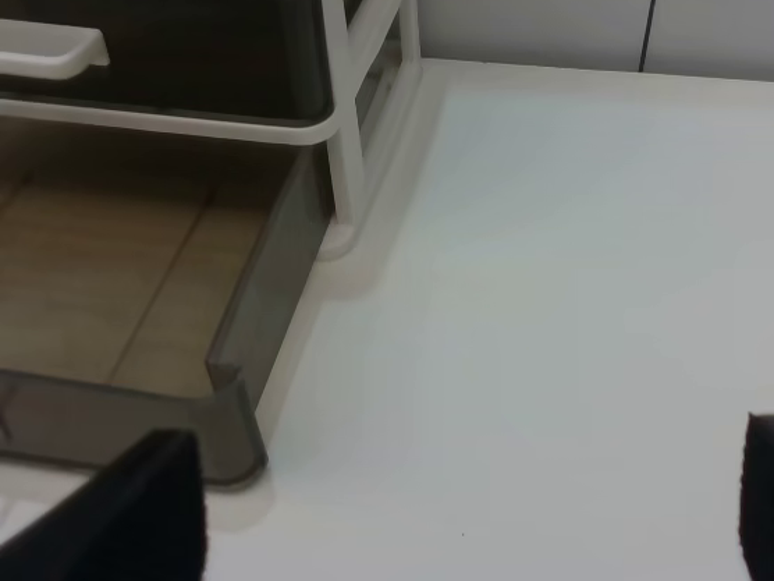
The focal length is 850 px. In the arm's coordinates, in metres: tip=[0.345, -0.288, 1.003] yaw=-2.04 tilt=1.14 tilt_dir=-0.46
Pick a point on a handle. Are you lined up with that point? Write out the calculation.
Handle: at (35, 50)
Going straight down, the gripper lands: below the image
Error right in the image ≈ -0.203 m
Error up in the image ≈ 0.307 m
Image right, in the arm's axes = (cos(yaw), sin(yaw)) = (cos(-2.04), sin(-2.04)) = (-0.452, -0.892)
Image up, in the arm's axes = (-sin(yaw), cos(yaw)) = (0.892, -0.452)
Move = error right · image right + error up · image up = -0.203 · (-0.452, -0.892) + 0.307 · (0.892, -0.452) = (0.366, 0.042) m
New position = tip + move = (0.345, -0.288) + (0.366, 0.042) = (0.711, -0.246) m
Length of the move = √(0.366² + 0.042²) = 0.368 m
Lined up (within 0.02 m)? 0.368 ≥ 0.02, so no
